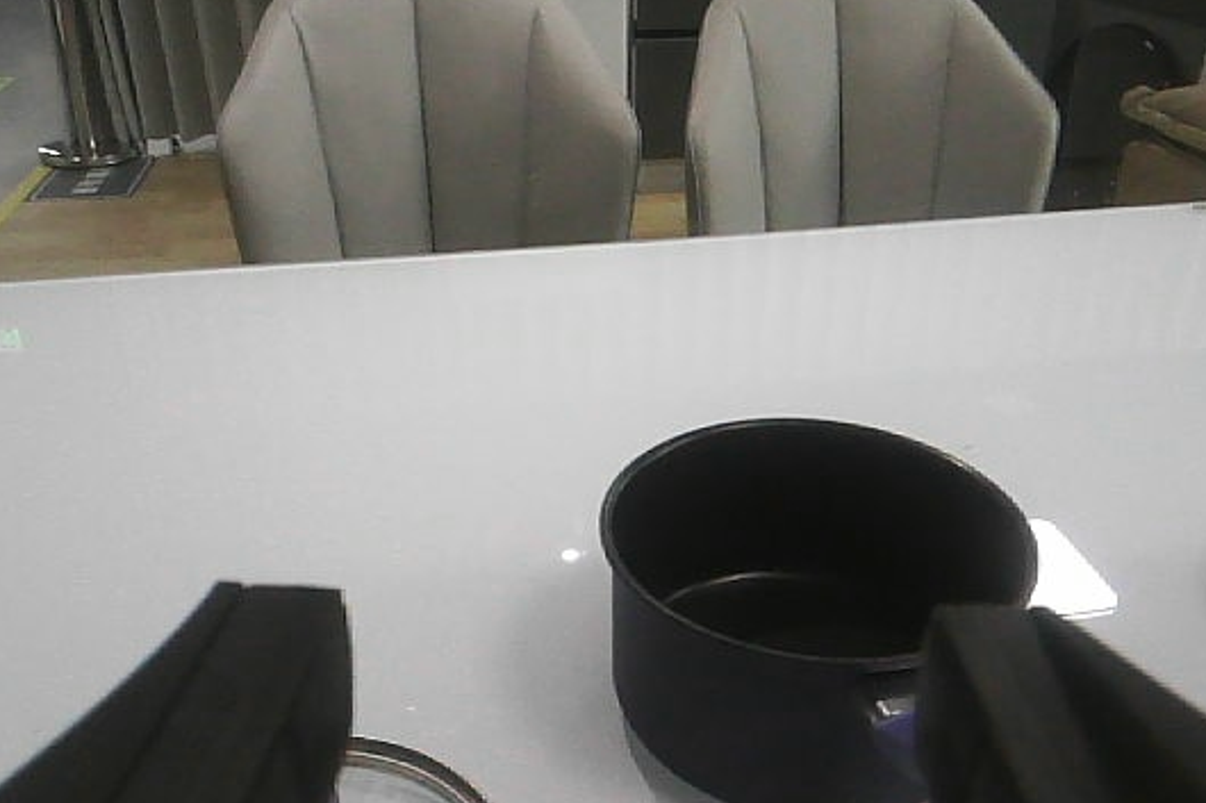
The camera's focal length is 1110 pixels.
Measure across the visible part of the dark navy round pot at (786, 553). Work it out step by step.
True span ≈ 17.6 cm
Edge pixels: (691, 784), (879, 430)
Span in the image = √((879 - 691)² + (784 - 430)²) = 401 px
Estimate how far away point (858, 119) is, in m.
1.453
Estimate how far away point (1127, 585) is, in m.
0.550
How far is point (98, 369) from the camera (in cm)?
75.9
